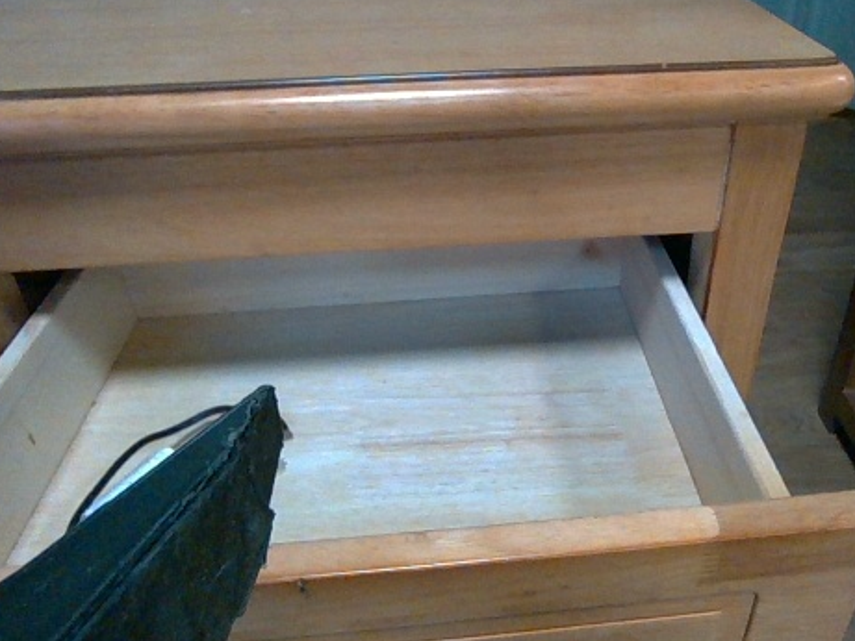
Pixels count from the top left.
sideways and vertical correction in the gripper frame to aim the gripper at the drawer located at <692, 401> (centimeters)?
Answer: right by 8.4 centimeters, then down by 18.9 centimeters
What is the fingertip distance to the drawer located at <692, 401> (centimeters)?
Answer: 29.4 centimeters
